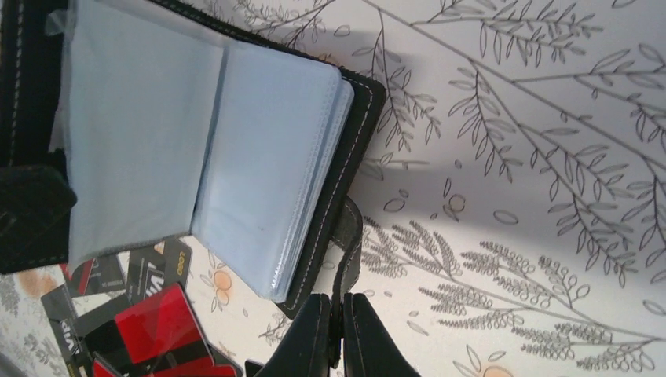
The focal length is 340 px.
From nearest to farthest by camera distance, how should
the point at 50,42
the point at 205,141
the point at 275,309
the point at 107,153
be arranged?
the point at 50,42 < the point at 107,153 < the point at 205,141 < the point at 275,309

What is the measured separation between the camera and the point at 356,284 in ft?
0.48

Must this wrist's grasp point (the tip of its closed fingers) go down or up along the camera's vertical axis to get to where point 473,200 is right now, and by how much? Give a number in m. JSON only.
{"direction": "up", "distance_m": 0.031}

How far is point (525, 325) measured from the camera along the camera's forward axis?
0.383 ft

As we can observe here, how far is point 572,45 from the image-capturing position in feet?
0.32

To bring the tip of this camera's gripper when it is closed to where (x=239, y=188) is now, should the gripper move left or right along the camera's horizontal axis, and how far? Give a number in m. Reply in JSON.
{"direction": "left", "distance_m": 0.042}

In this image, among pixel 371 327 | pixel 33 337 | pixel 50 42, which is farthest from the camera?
pixel 33 337

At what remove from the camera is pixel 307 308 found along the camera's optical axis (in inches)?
3.18

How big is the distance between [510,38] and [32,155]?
0.15 metres

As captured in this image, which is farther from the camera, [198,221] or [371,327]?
[198,221]

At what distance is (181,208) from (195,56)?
67mm

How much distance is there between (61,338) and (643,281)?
0.39 meters

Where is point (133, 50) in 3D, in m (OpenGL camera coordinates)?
(-0.066, 0.046, -0.110)

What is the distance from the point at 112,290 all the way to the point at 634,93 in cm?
30.0

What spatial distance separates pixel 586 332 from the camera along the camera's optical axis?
108 millimetres

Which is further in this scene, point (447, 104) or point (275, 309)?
point (275, 309)

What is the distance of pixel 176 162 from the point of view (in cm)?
14.1

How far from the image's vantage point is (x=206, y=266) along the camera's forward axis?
0.19m

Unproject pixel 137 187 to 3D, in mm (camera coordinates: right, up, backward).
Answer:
(-77, 2, -131)

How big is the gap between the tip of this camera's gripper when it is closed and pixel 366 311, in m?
0.02

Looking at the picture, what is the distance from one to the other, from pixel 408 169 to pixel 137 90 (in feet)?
0.33

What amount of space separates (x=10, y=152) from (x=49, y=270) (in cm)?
24.7

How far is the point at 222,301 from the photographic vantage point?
188mm

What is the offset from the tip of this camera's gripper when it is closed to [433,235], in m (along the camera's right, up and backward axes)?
(0.035, 0.017, -0.032)

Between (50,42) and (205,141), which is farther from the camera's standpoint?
(205,141)

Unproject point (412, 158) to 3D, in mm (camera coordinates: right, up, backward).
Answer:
(29, 12, -126)

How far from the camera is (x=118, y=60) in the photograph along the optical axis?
107 mm
